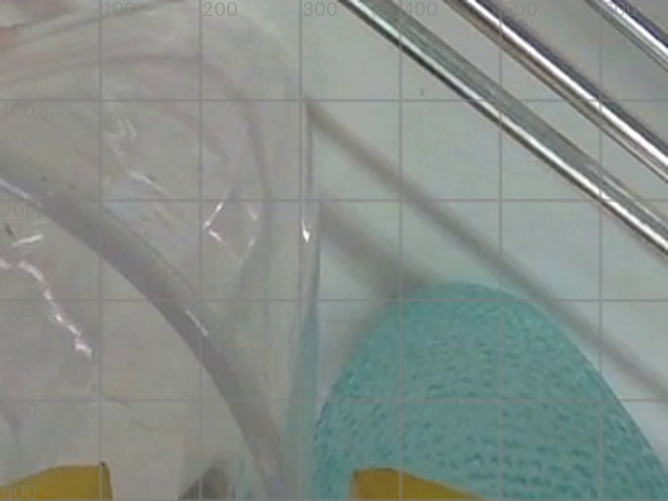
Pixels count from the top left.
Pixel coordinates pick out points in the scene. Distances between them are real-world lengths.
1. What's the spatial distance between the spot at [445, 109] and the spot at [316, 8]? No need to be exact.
0.04 metres.
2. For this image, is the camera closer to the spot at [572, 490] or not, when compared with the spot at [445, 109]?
Yes.
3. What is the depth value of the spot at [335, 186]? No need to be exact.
0.21 metres.
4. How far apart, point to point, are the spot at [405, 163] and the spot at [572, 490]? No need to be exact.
0.09 metres.
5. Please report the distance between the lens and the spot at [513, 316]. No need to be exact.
0.21 metres.
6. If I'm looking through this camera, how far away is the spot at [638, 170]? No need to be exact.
0.21 metres.
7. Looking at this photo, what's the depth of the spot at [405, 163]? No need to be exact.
0.21 metres.
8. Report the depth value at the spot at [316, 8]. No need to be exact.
0.20 metres.
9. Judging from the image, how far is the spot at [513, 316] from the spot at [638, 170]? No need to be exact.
0.04 metres.
